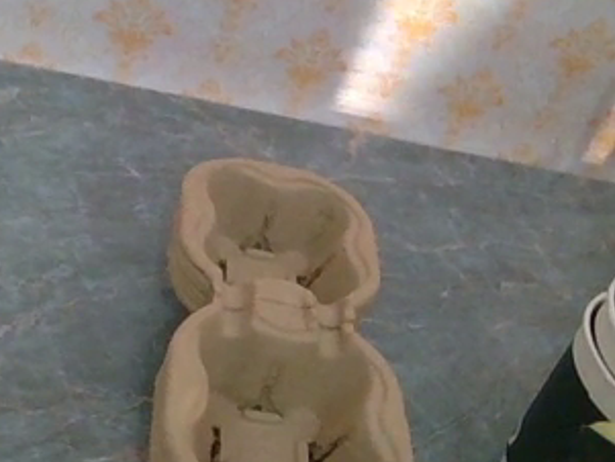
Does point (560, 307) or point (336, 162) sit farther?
point (336, 162)

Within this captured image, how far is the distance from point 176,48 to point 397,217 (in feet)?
0.697

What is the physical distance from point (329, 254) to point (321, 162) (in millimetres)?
169

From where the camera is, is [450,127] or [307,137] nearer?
[307,137]

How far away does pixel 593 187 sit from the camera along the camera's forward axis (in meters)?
0.715

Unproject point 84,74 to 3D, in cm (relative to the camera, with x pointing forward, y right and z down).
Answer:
(61.2, -17.6, -12.3)

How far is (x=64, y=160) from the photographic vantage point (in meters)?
0.507

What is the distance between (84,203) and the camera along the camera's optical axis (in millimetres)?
485

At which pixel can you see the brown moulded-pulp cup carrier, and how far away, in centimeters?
(278, 387), 38.3 centimeters

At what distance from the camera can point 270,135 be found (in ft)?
1.990

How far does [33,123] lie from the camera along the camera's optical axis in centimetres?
52.4

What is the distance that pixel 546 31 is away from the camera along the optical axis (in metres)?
0.655

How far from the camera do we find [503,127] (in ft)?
2.340

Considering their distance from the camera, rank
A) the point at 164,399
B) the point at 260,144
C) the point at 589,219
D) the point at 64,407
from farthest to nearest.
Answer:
the point at 589,219, the point at 260,144, the point at 64,407, the point at 164,399

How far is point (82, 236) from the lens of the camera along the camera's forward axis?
46.6 centimetres

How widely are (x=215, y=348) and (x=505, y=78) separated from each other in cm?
41.6

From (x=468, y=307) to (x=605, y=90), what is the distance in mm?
277

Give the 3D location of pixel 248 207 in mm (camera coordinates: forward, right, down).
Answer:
(452, -34, -14)
